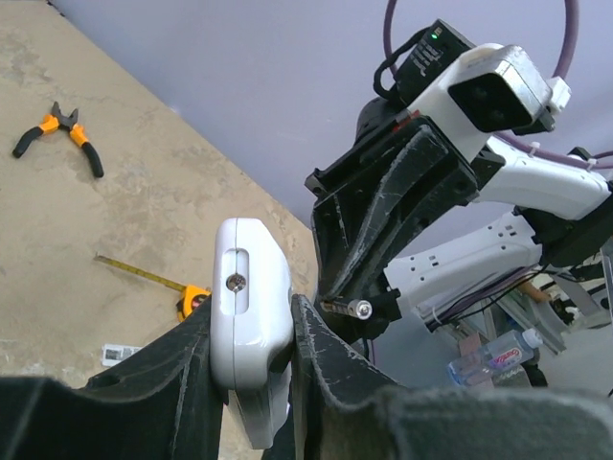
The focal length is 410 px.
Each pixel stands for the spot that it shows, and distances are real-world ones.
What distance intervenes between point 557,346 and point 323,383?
159.6cm

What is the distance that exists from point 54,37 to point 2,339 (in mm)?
558

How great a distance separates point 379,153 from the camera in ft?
0.90

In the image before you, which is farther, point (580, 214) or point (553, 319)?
point (553, 319)

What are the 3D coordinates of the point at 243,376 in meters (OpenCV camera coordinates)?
(-0.015, 0.035, 0.098)

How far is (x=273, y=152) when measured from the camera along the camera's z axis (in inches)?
32.82

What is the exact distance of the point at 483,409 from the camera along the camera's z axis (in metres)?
0.03

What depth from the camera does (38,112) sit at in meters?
0.54

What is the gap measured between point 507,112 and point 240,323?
216 millimetres

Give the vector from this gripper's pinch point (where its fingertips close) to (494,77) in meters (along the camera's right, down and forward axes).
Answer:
(0.119, -0.109, 0.083)

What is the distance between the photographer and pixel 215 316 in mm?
102

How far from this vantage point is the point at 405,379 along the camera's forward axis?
0.73m

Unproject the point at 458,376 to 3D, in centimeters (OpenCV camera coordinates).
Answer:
(30.3, 29.3, 83.7)

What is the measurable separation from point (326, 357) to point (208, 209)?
0.60m

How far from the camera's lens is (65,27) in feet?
2.35

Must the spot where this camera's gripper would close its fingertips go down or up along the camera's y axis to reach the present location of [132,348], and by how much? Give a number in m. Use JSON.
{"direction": "down", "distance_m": 0.098}

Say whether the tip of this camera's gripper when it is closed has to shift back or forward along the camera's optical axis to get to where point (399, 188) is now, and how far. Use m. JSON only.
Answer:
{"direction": "forward", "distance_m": 0.112}

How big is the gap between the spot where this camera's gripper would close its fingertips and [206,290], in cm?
39.1

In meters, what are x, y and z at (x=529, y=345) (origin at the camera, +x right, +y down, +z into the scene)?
(0.397, 0.207, 0.752)

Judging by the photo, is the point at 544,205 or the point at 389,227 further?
the point at 544,205

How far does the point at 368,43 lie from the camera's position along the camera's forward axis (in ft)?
2.33

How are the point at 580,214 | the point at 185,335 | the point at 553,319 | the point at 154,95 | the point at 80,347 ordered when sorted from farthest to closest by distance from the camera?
the point at 553,319
the point at 154,95
the point at 580,214
the point at 80,347
the point at 185,335

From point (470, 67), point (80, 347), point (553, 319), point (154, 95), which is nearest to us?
point (470, 67)

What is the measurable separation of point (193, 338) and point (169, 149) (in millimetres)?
650

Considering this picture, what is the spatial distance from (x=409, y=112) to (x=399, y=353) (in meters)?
0.60

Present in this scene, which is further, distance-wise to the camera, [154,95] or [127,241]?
[154,95]

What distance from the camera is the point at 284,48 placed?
73.8 centimetres
